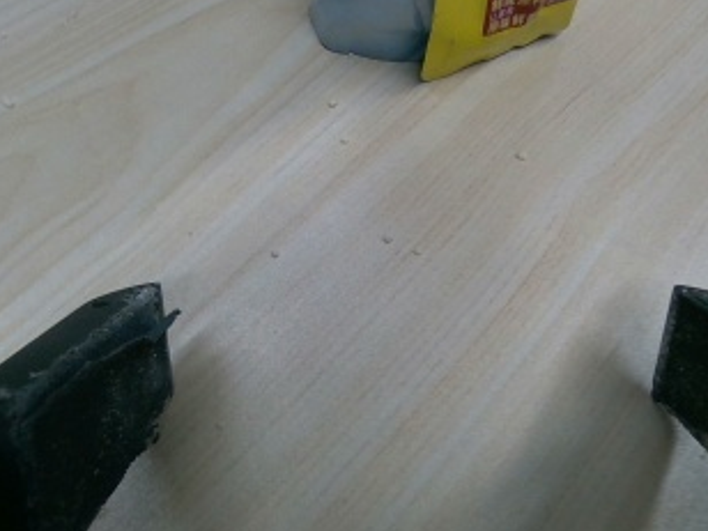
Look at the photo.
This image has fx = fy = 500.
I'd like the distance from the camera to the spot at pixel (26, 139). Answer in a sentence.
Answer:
In camera coordinates, the spot at pixel (26, 139) has a depth of 12.5 centimeters.
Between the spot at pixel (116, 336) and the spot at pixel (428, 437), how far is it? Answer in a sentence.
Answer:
The estimated distance from the spot at pixel (116, 336) to the spot at pixel (428, 437) is 5.7 centimeters.
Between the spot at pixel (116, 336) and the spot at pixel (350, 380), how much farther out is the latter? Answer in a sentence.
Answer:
Along the optical axis, the spot at pixel (350, 380) is offset behind the spot at pixel (116, 336) by 2.7 centimeters.
